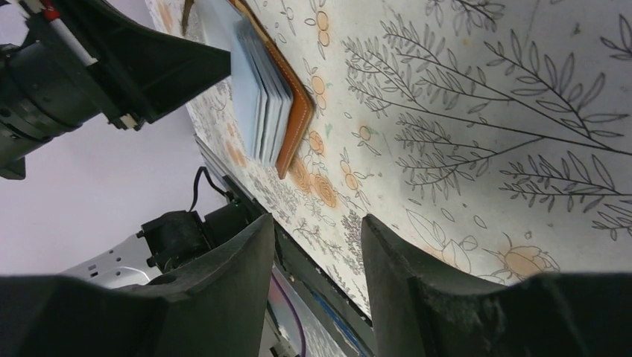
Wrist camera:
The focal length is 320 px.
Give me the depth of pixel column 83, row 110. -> around 229 mm
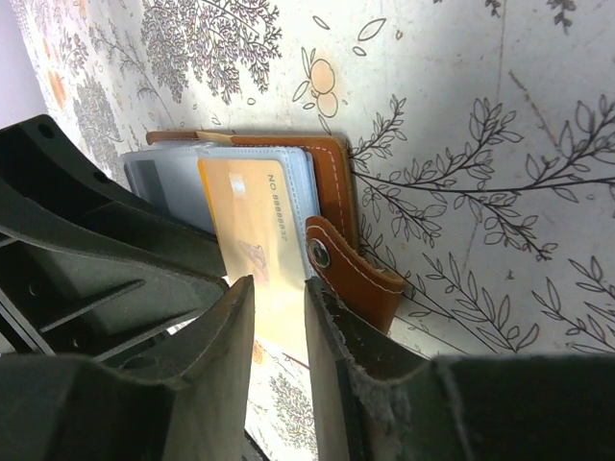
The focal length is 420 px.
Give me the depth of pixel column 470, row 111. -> around 89 mm
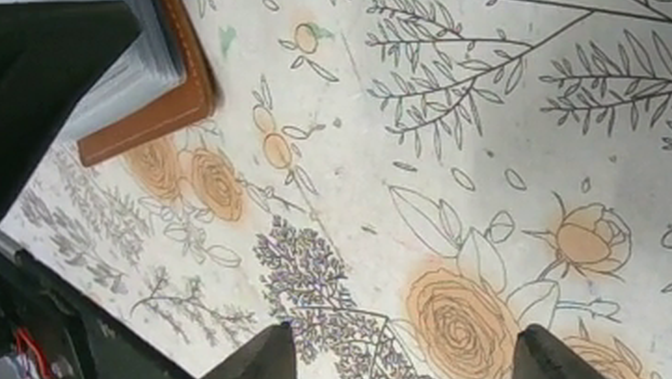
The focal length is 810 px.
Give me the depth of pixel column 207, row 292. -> around 318 mm
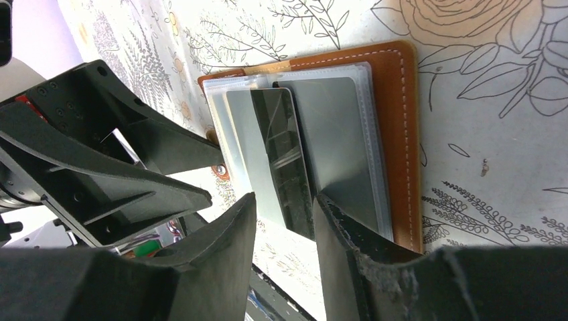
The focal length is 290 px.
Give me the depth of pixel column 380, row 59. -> around 99 mm
